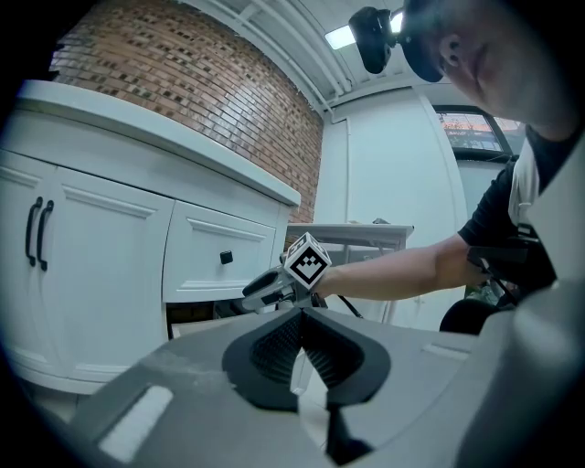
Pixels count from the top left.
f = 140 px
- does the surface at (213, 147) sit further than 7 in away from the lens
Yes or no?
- Yes
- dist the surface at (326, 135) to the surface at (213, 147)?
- 172.4 cm
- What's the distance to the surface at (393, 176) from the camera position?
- 100.2 cm
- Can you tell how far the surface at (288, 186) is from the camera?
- 44.1 cm
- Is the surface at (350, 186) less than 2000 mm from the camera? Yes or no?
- Yes
